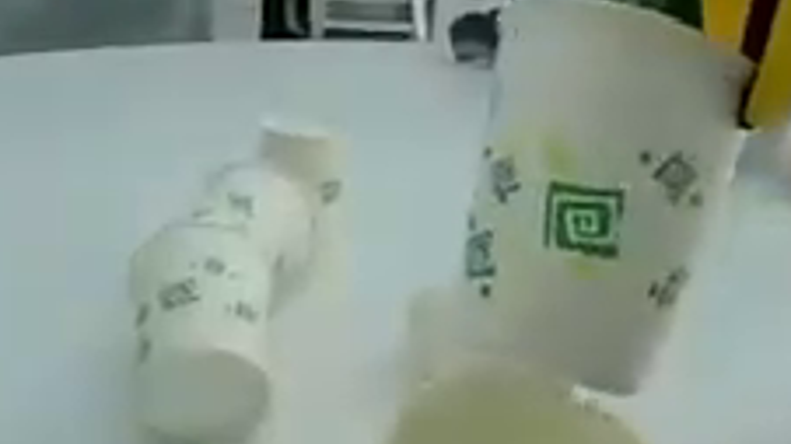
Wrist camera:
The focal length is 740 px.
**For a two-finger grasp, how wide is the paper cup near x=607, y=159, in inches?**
Best guess: 2.2 inches.

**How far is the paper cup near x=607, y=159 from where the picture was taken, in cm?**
The depth is 15.5 centimetres.

